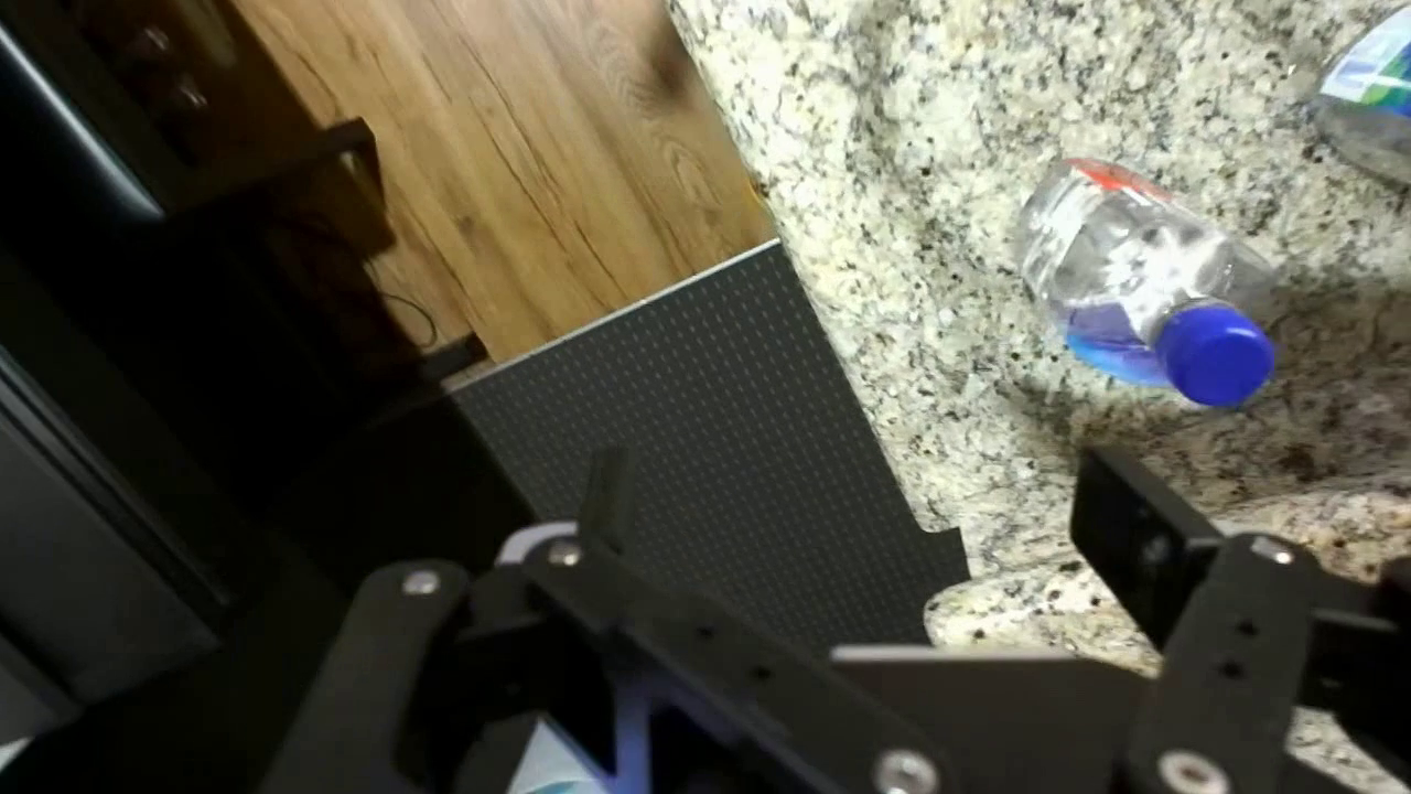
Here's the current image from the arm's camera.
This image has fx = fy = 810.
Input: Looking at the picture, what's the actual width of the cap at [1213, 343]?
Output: Around 3.5 cm
